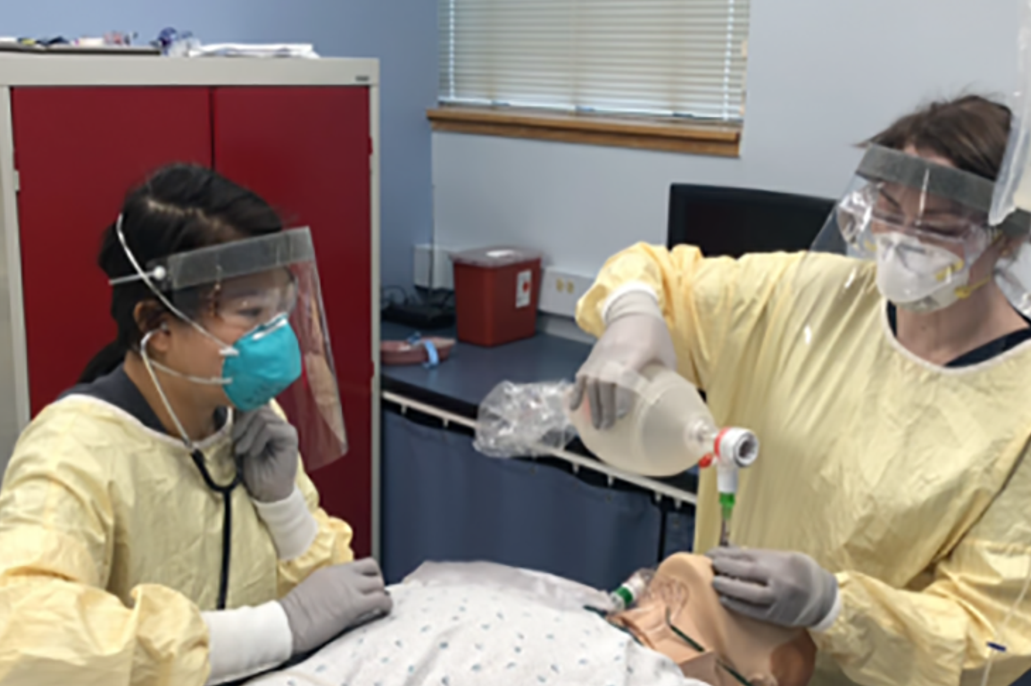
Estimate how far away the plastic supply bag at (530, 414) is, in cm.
197.5
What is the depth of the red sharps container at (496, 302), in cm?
334.4
